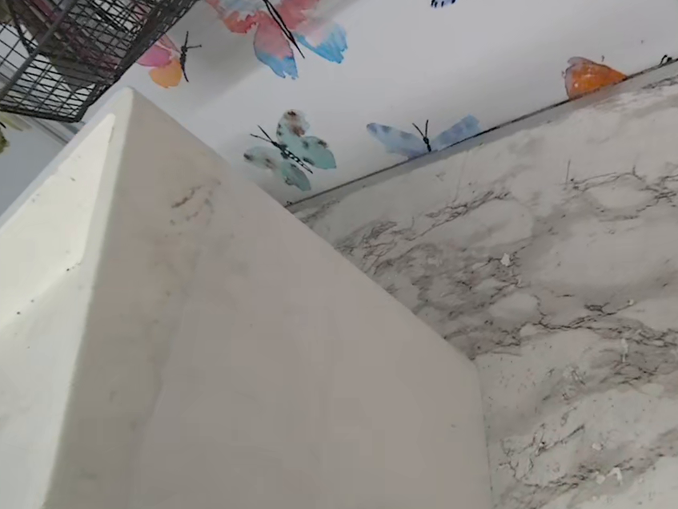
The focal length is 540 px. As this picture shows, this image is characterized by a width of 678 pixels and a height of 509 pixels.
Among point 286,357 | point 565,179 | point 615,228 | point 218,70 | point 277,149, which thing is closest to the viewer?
point 286,357

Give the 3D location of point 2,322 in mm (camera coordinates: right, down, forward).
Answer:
(-201, 42, 374)

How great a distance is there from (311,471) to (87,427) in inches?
3.66

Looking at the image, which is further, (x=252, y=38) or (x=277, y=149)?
(x=277, y=149)

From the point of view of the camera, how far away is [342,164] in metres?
0.726

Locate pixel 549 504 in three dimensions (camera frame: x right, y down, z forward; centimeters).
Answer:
(12.9, 14.3, 30.1)

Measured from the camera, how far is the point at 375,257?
0.572 m

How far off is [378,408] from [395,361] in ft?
0.123

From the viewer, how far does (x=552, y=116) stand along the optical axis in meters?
0.487

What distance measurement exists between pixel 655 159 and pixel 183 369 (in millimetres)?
352

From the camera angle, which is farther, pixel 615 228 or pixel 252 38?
pixel 252 38

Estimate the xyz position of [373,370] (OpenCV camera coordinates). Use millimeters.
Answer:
(22, 61, 300)

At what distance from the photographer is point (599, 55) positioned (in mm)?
465

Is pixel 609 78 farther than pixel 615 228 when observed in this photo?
Yes

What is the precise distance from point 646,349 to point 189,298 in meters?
0.264

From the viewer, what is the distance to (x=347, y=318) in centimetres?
30.3

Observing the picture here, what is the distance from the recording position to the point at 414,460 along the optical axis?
28.9 centimetres

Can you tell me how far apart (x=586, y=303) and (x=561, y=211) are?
0.090 metres

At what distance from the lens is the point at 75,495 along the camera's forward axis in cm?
17.0

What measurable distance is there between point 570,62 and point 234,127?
0.435m

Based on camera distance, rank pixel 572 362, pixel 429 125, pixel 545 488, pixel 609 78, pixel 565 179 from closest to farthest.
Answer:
pixel 545 488 → pixel 572 362 → pixel 565 179 → pixel 609 78 → pixel 429 125

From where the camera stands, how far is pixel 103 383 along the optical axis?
0.190 metres

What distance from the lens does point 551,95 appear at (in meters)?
0.516
